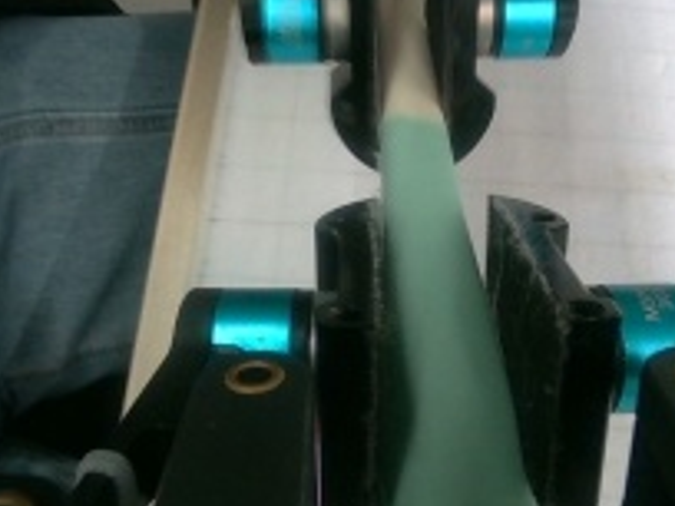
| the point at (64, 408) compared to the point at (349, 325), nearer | the point at (349, 325) |
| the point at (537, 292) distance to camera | 7.9 cm |
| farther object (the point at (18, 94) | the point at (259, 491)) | the point at (18, 94) |
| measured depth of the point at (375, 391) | 7.6 cm |
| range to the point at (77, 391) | 36.9 cm |
